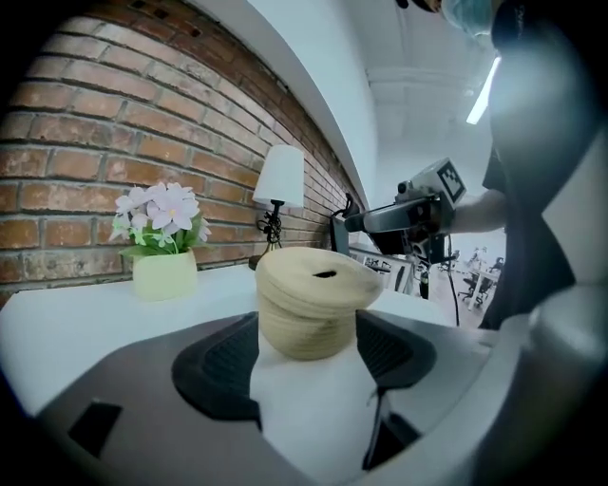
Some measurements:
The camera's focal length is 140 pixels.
**Need depth of pixel 231,158 from the camera. (in inches) Leave out the unit.**
13.7

**What's the straight distance from pixel 389,165 over to pixel 311,114? (in inches) Leave out the unit.**
108.4

**What is the Euclidean distance between pixel 212,289 and pixel 206,245? (in inches) Leave out the unit.**
5.5

**Guess how far pixel 389,165 is from the lens. (in inches) Leave out the unit.**
98.6

**Which is farther from the spot the photo was taken from, pixel 311,114 or pixel 368,130?**
pixel 368,130

**Could you estimate how far pixel 349,211 is from the camera? (in inches) Leave out the unit.**
38.1

